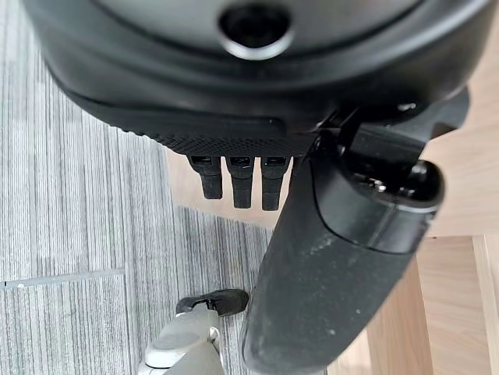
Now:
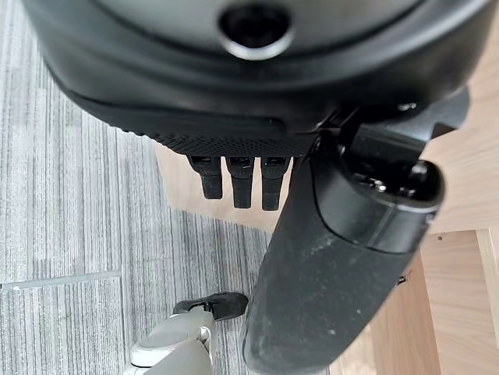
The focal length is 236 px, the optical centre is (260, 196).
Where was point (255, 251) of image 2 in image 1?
[256, 248]
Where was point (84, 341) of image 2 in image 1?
[89, 336]
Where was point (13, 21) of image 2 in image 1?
[10, 12]
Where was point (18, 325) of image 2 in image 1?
[23, 322]
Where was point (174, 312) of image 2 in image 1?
[177, 308]
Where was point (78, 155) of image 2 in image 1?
[79, 152]
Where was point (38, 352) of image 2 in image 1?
[44, 348]
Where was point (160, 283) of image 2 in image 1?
[163, 280]
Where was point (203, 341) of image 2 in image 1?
[212, 340]
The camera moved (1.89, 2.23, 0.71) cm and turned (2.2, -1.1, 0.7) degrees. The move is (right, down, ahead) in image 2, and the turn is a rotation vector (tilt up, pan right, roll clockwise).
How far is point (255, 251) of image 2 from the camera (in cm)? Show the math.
Match in image 1: (256, 248)
Lens distortion: small
With the camera's turn undone = (256, 248) rotated by (-2.2, 1.1, -0.7) degrees = (261, 258)
Disparity in y = 258 - 251 = 7 px, too small to triangulate
Depth: about 67.9 cm
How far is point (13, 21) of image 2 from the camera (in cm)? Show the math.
Match in image 1: (10, 12)
Lens distortion: too large to triangulate
Depth: about 62.9 cm
